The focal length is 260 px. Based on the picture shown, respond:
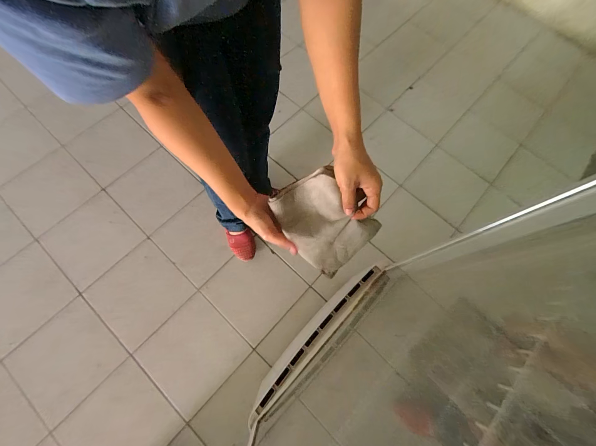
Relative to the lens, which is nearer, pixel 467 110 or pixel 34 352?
pixel 34 352

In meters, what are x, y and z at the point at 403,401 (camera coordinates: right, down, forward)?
(0.210, 0.356, 0.524)

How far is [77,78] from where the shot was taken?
0.855 ft

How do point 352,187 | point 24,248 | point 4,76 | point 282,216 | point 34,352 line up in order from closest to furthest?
point 352,187 → point 282,216 → point 34,352 → point 24,248 → point 4,76

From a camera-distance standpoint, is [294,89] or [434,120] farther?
[434,120]

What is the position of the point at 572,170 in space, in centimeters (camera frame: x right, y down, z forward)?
(131.0, -25.3, 125.6)

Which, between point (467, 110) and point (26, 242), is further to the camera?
point (467, 110)

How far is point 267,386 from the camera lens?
89.1 centimetres

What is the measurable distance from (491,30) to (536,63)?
12.82 inches

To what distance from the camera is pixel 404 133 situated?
52.94 inches

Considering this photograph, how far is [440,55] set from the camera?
4.999 feet

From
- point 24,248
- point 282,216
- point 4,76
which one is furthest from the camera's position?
point 4,76

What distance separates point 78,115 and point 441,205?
1.74m

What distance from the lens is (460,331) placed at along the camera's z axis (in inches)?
19.17

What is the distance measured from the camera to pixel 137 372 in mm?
954

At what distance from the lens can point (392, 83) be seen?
1.45 m

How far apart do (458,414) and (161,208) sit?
114.7cm

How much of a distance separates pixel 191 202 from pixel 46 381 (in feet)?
2.62

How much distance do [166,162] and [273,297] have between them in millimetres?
745

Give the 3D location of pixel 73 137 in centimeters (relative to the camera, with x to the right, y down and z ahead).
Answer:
(-105.4, -40.0, 123.3)

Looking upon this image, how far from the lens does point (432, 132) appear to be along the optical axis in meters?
1.35

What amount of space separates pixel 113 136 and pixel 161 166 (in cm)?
29.0

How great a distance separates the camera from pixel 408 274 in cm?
62.9
